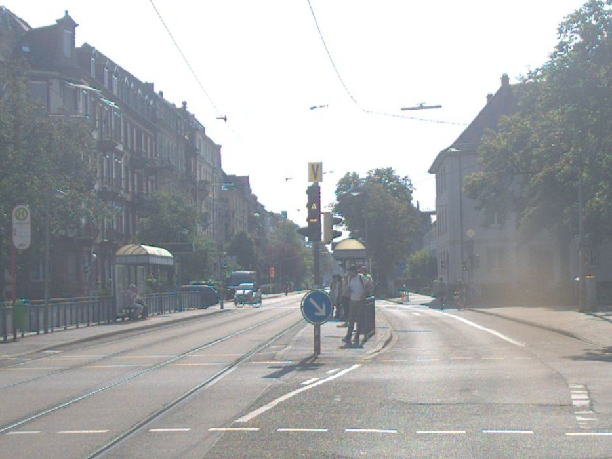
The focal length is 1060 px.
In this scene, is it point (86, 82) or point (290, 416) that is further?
point (86, 82)

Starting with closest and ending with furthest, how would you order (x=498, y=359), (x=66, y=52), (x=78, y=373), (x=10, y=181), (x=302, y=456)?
(x=302, y=456), (x=78, y=373), (x=498, y=359), (x=10, y=181), (x=66, y=52)

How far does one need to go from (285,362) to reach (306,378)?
3.46 metres

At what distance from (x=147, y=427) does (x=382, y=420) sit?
8.20ft

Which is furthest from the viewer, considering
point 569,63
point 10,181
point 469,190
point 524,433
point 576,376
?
point 469,190

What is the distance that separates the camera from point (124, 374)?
18185 millimetres

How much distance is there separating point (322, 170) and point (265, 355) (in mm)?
3820

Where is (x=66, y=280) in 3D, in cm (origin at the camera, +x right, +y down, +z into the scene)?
(-1635, 339, 7456)

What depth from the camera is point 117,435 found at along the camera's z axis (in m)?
10.7

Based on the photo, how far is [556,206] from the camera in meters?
56.1

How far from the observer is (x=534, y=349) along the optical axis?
77.2ft

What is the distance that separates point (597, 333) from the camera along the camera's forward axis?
28274 mm

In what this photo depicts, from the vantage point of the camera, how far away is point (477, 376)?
16.3 meters

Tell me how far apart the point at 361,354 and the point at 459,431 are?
1080cm

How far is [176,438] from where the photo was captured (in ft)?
33.8

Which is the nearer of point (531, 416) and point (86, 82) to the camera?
point (531, 416)

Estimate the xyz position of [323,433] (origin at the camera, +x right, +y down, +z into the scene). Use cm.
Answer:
(17, 192, 1043)

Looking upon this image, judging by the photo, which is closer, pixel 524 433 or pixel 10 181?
pixel 524 433

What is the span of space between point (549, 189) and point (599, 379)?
4030 cm

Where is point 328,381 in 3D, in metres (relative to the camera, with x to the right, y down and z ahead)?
(0.34, 2.19, 15.95)

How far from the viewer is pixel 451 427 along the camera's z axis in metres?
10.7

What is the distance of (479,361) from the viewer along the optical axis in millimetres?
19655

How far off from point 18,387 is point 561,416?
28.5ft
